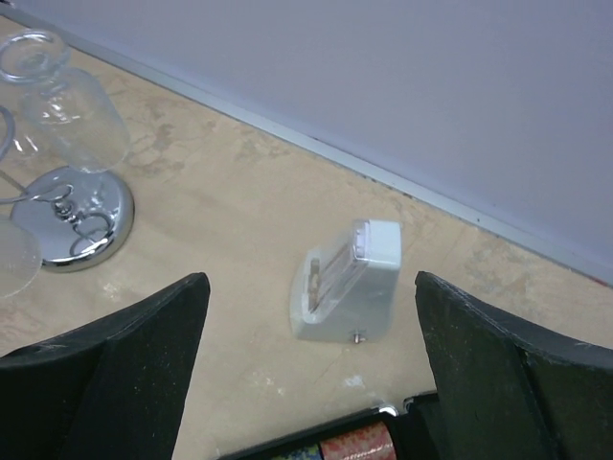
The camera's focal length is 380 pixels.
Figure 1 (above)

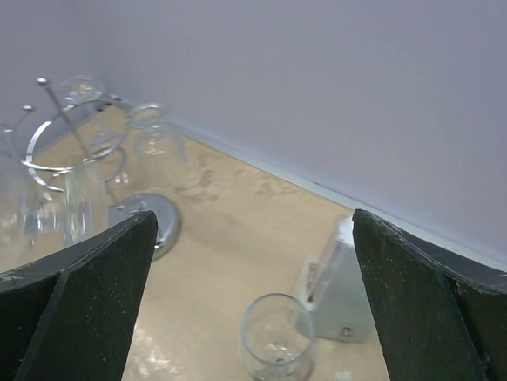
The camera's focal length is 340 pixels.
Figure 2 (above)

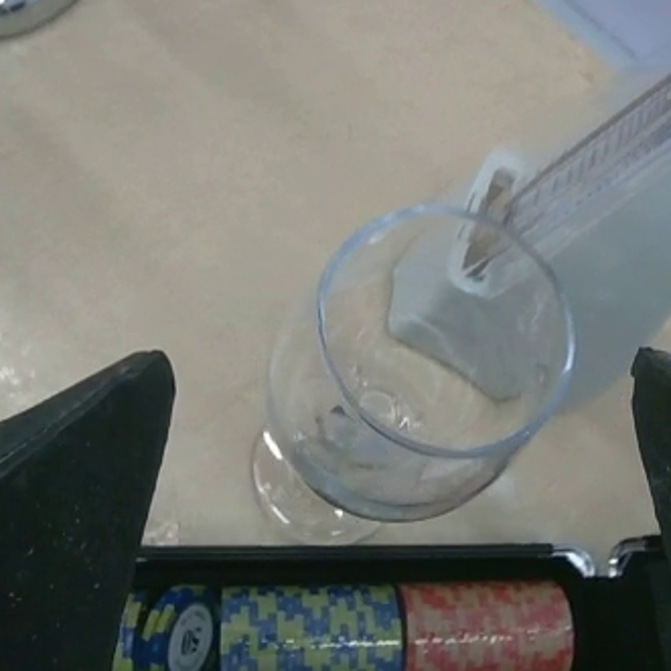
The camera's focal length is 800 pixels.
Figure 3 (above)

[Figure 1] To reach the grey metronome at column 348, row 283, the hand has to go right.
